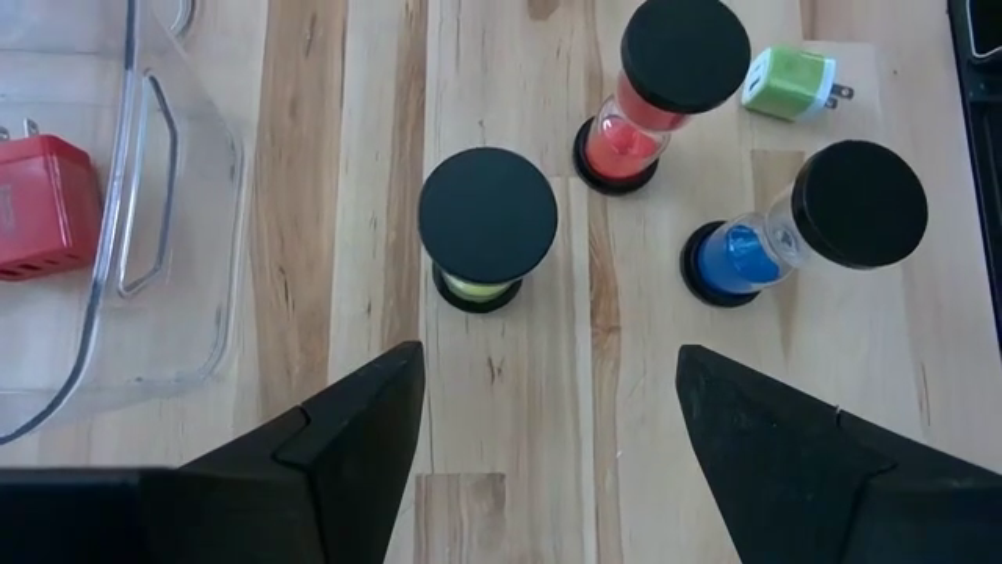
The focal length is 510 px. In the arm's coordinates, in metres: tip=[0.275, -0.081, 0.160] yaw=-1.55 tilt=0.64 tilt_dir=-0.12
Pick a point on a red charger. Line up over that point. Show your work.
Red charger: at (50, 195)
Where the gripper would land: (496, 408)
Error right in the image ≈ -0.203 m
Error up in the image ≈ 0.090 m
Image right, in the arm's axes = (cos(yaw), sin(yaw)) = (cos(-1.55), sin(-1.55)) = (0.021, -1.000)
Image up, in the arm's axes = (-sin(yaw), cos(yaw)) = (1.000, 0.021)
Move = error right × image right + error up × image up = -0.203 × (0.021, -1.000) + 0.090 × (1.000, 0.021) = (0.086, 0.205) m
Target = tip + move = (0.275, -0.081) + (0.086, 0.205) = (0.361, 0.124) m
Distance to move = √(0.086² + 0.205²) = 0.222 m
Lined up already (within 0.02 m)? 0.222 ≥ 0.02, so no
